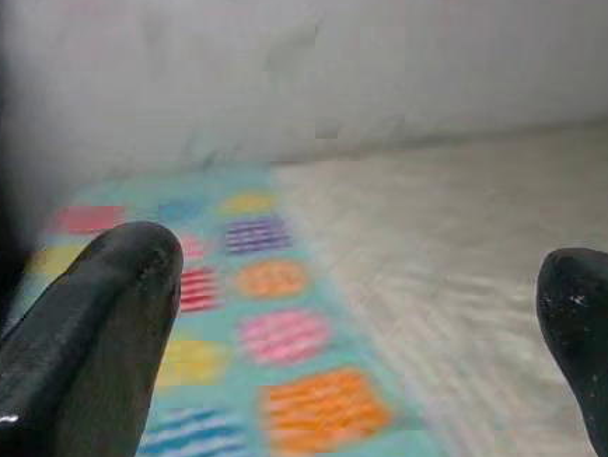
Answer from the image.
Input: Estimate how far from the lens the surface at column 583, row 360 is.
Output: roughly 0.086 m
Input: Give the depth of the surface at column 202, row 418 relative to the camera.
Output: roughly 0.636 m
Input: Quick check: how far is the surface at column 48, row 359 from the surface at column 332, row 440?
Output: roughly 0.568 m
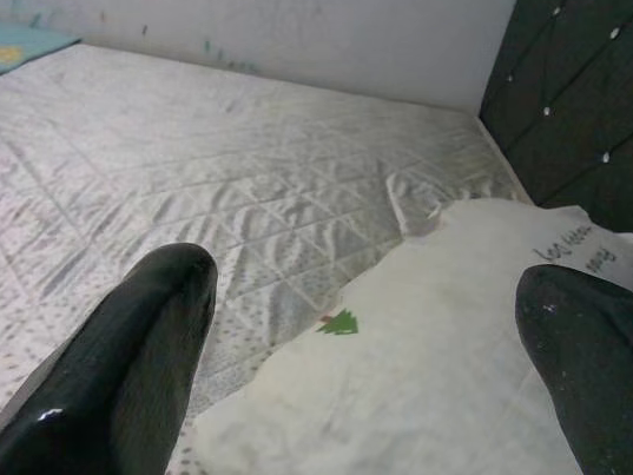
Input: Estimate how far from the lens the surface at column 371, row 150 is.
Output: roughly 1.121 m
Input: Give the depth of the surface at column 278, row 467 relative to the camera.
Output: roughly 0.379 m
Input: Quick check: how far is the surface at column 501, row 256 from the surface at column 573, row 160?
Output: roughly 0.494 m
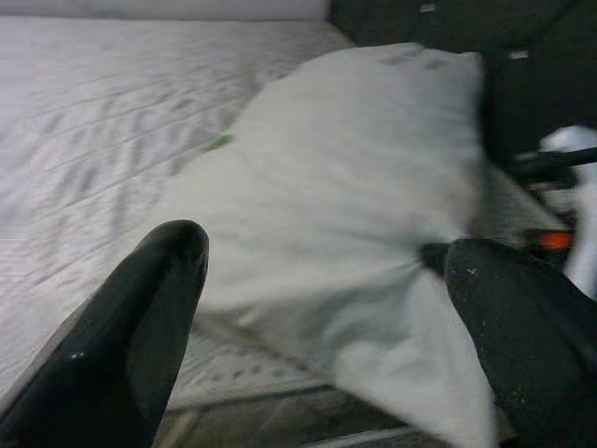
Input: Estimate how far from the lens the surface at column 484, row 315 is.
Output: roughly 0.084 m
Input: Give the depth of the surface at column 166, row 117 relative to the camera.
Output: roughly 0.709 m
Input: Quick check: how far is the surface at column 166, row 117 from the surface at column 484, row 315?
Output: roughly 0.725 m
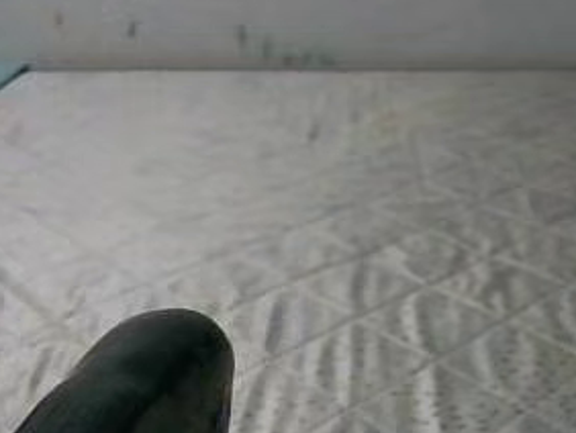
Input: Estimate how far from the lens the surface at column 397, row 354 is.
Output: roughly 0.708 m
Input: Give the depth of the surface at column 33, row 150 relative to the camera.
Output: roughly 1.191 m
Input: Quick check: how far is the surface at column 33, row 150 from the surface at column 280, row 193?
Output: roughly 0.367 m
